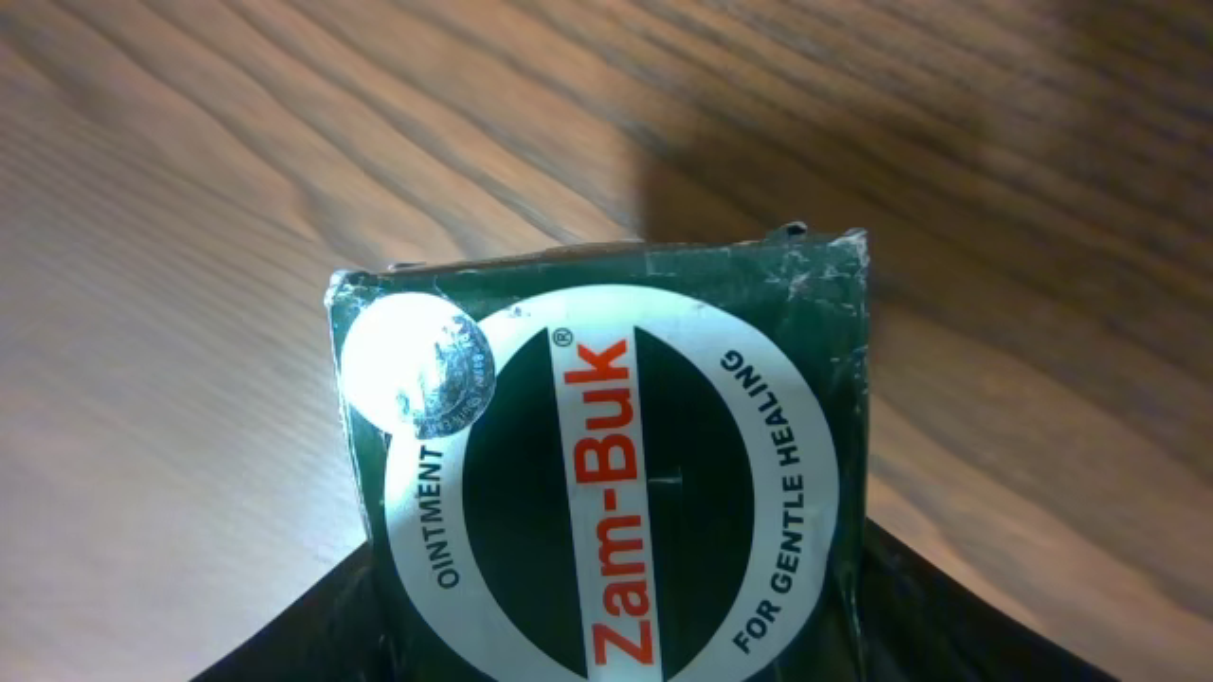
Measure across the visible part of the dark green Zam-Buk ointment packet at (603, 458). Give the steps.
Real size ≈ 5.8 cm
Endpoints: (356, 463), (865, 454)
Size in pixels = √((865 − 356)² + (463 − 454)²) = 509 px
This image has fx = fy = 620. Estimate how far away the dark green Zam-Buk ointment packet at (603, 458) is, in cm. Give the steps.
Distance = focal length × real size ÷ size in pixels = 620 × 5.8 ÷ 509 = 7.1 cm
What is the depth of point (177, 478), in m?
0.179
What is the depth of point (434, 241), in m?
0.153
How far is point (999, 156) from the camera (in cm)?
12.6
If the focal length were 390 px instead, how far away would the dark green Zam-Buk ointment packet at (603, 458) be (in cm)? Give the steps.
Distance = focal length × real size ÷ size in pixels = 390 × 5.8 ÷ 509 = 4.4 cm
